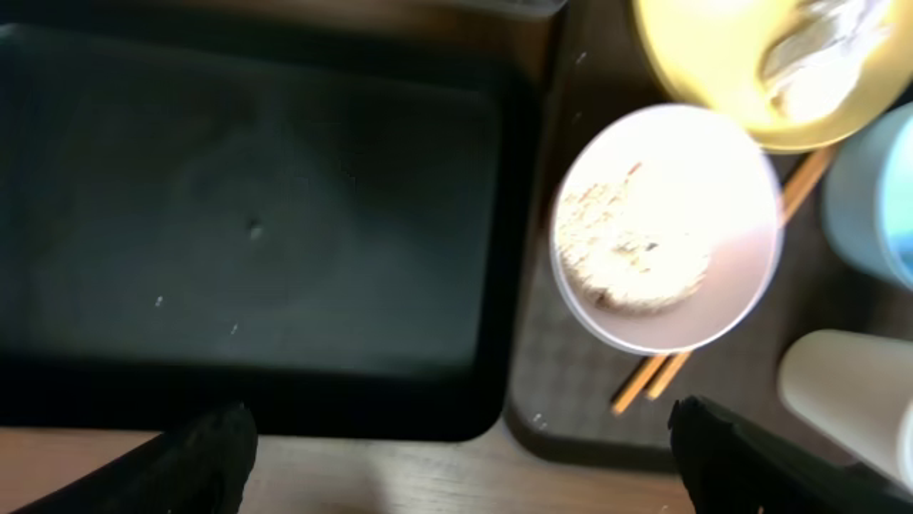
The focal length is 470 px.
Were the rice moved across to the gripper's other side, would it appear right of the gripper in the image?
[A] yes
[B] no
[B]
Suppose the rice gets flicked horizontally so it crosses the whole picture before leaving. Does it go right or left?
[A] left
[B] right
[A]
